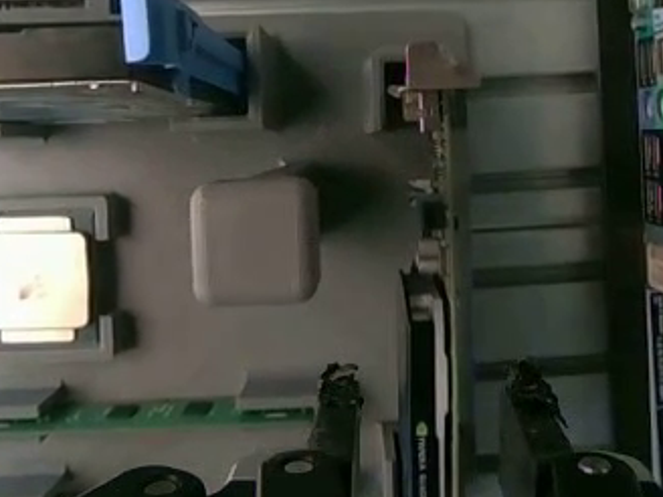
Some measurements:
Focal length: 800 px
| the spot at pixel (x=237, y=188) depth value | 189 mm |
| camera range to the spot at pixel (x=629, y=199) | 309 mm |
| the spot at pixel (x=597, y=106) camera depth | 319 mm |
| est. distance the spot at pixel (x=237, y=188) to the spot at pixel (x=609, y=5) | 190 mm |
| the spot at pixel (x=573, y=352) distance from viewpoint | 333 mm |
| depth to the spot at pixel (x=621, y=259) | 314 mm |
